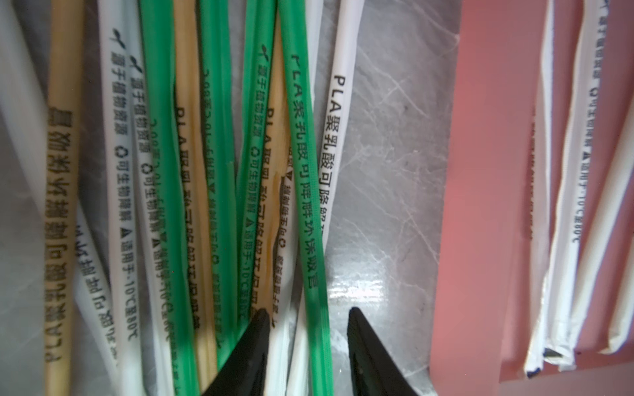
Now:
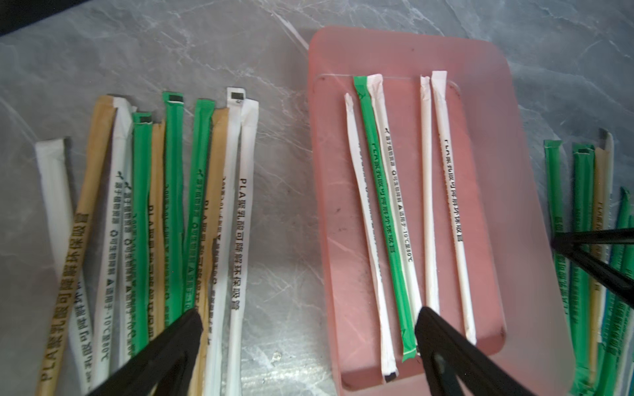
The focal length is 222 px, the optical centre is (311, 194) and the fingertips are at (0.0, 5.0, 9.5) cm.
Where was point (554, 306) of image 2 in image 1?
out of view
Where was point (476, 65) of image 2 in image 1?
out of view
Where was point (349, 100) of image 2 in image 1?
out of view
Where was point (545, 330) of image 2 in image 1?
out of view
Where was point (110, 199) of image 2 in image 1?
[107, 87]
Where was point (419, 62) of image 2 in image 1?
out of view
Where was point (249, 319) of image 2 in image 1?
[328, 298]
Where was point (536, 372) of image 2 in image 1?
out of view
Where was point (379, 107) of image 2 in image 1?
out of view
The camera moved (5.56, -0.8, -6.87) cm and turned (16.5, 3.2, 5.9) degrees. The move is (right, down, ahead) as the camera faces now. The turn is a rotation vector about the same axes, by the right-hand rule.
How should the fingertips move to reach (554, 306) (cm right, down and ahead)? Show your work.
In image 1: out of view, so can't triangulate
Depth by eye ≈ 17.6 cm
Right of the camera ≈ 19.4 cm
Down from the camera ≈ 8.3 cm
From the fingertips = (right, down, depth) − fingertips = (19.4, 8.3, 17.6) − (0.0, 5.0, 9.5) = (19.4, 3.3, 8.1) cm
Would the fingertips close on that exact spot? no
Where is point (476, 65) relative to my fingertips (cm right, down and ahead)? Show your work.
In image 1: out of view, so can't triangulate
Depth by eye ≈ 21.0 cm
Right of the camera ≈ 15.7 cm
Down from the camera ≈ -11.5 cm
From the fingertips = (right, down, depth) − fingertips = (15.7, -11.5, 21.0) − (0.0, 5.0, 9.5) = (15.7, -16.5, 11.5) cm
Would the fingertips close on that exact spot? no
